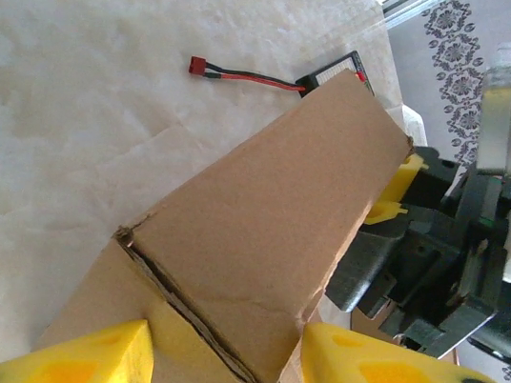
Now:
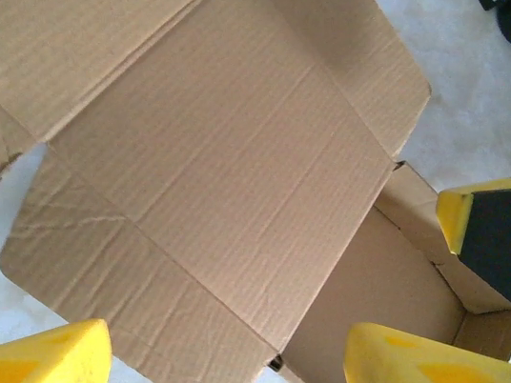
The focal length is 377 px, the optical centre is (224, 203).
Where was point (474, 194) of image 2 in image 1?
moved
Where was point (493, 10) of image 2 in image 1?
hidden
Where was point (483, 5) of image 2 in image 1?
hidden
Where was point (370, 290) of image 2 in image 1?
out of view
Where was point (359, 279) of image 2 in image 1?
out of view
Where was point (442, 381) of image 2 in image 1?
on the gripper
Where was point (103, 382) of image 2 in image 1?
on the gripper
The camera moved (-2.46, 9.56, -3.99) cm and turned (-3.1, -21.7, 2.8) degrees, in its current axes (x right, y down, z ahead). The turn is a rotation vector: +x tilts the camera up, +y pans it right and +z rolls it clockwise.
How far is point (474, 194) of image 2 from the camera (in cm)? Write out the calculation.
In image 1: it moved, so can't triangulate
Depth by eye ≈ 17.9 cm
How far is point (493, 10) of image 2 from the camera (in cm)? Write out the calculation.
In image 1: hidden, so can't triangulate
Depth by eye ≈ 39.2 cm
